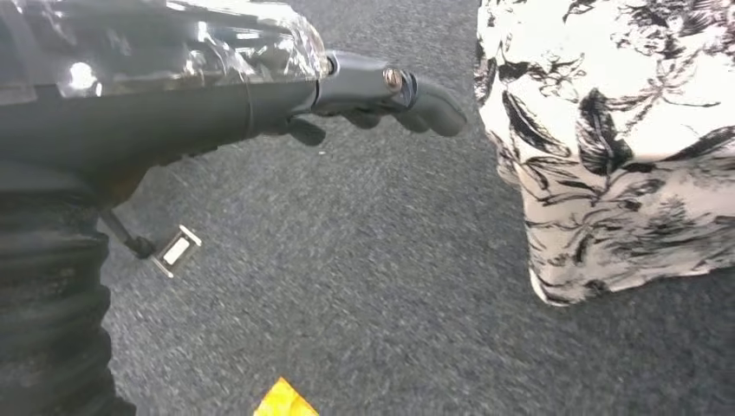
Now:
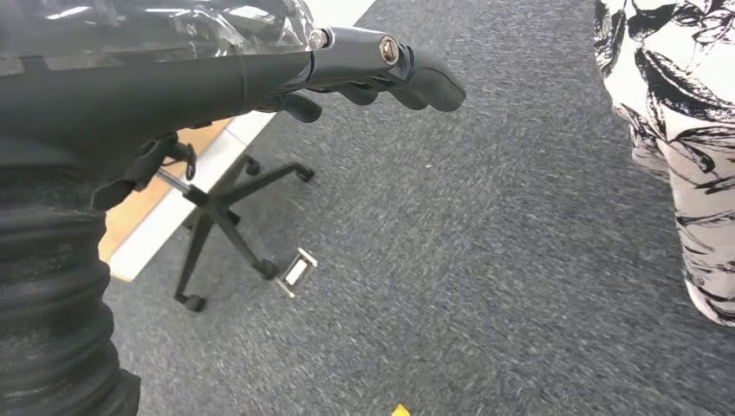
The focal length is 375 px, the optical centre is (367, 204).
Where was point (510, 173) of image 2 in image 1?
[395, 167]
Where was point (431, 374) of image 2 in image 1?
[312, 348]
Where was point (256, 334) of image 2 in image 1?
[125, 316]
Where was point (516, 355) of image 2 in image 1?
[388, 328]
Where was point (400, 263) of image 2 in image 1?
[288, 245]
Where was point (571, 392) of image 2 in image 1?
[429, 355]
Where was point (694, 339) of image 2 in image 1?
[518, 309]
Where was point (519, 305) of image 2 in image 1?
[393, 284]
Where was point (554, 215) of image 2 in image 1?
[428, 207]
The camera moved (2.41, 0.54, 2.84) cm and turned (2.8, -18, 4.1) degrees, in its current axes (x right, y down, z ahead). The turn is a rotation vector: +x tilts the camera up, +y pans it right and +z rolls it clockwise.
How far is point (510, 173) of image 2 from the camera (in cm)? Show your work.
Same point in image 1: (395, 167)
Lens distortion: small
Without the rotation = (395, 167) rotated by (-2.8, 18, -4.1) degrees = (518, 177)
Disparity in x = 518 - 510 = 8 px, too small to triangulate
Depth ≈ 67.5 cm
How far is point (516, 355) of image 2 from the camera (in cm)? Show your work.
Same point in image 1: (388, 328)
Lens distortion: small
Without the rotation = (388, 328) rotated by (-2.8, 18, -4.1) degrees = (525, 353)
Disparity in x = 525 - 516 = 9 px, too small to triangulate
Depth ≈ 54.7 cm
